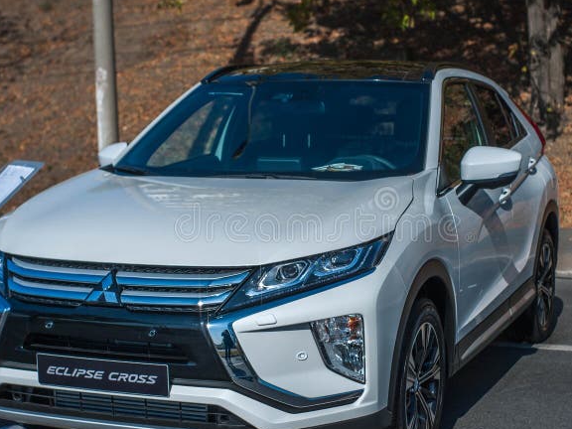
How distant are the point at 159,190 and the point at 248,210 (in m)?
0.66

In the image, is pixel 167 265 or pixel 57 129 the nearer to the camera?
pixel 167 265

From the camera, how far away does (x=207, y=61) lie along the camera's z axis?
17813mm

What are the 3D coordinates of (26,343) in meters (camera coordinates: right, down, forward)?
(-1.02, 0.51, 4.06)

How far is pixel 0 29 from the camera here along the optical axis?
21.3m

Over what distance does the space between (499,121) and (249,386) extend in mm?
3147

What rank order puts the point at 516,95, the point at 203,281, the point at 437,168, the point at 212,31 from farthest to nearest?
1. the point at 212,31
2. the point at 516,95
3. the point at 437,168
4. the point at 203,281

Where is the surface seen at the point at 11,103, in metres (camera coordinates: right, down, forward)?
(-4.74, -1.91, 17.86)

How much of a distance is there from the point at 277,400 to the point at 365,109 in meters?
2.01

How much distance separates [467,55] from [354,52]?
1.92 meters

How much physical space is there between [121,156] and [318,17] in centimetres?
1353

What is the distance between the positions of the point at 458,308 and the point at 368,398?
3.61 ft

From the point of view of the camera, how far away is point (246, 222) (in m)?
4.09

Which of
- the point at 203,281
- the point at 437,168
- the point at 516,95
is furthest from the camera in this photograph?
the point at 516,95

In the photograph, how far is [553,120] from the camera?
13.9m

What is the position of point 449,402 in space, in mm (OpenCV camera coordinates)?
(906, 1044, 5642)

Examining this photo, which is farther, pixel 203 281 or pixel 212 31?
pixel 212 31

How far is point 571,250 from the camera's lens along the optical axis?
10188mm

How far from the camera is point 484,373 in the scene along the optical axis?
20.4ft

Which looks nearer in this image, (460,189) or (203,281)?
(203,281)

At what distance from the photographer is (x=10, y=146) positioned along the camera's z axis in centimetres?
1619

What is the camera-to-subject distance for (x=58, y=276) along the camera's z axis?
4.03 m

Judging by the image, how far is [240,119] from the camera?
5.55 m
